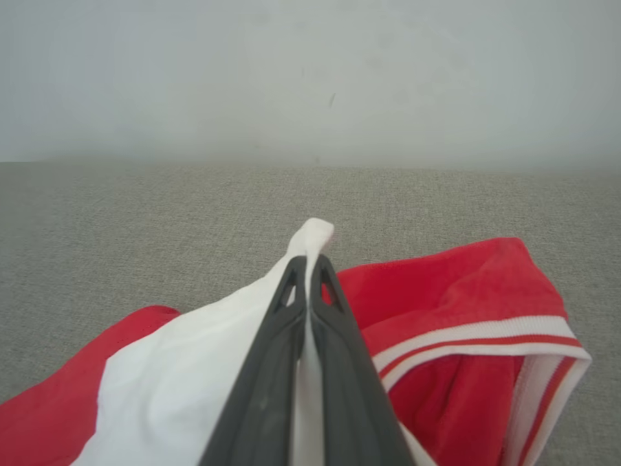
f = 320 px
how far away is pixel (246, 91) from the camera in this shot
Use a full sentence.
Along the camera's viewing axis, pixel (246, 91) is 395 mm out.

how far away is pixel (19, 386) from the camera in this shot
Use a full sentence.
Along the camera's viewing axis, pixel (19, 386) is 180 mm out.

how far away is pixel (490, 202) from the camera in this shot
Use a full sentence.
Along the camera's viewing axis, pixel (490, 202) is 244 mm out.

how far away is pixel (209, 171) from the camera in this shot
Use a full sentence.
Along the camera's viewing axis, pixel (209, 171) is 318 mm out.

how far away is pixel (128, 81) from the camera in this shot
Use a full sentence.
Along the camera's viewing axis, pixel (128, 81) is 416 mm out.

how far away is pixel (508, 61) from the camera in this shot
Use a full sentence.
Along the camera's viewing axis, pixel (508, 61) is 310 mm out.

